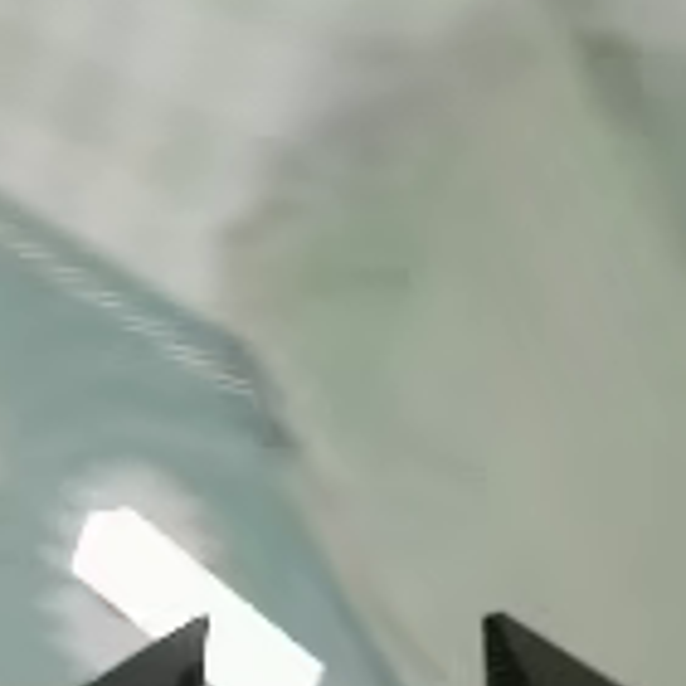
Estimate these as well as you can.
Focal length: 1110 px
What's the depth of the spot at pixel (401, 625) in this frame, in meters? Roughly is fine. 0.43 m
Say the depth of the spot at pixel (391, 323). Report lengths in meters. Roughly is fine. 0.43 m
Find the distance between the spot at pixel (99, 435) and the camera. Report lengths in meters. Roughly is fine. 0.55 m
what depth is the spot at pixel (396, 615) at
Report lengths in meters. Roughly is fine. 0.43 m
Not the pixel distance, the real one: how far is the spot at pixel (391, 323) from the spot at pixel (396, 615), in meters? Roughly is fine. 0.11 m
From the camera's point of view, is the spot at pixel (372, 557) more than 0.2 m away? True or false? true
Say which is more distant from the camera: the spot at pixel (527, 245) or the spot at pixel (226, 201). the spot at pixel (226, 201)
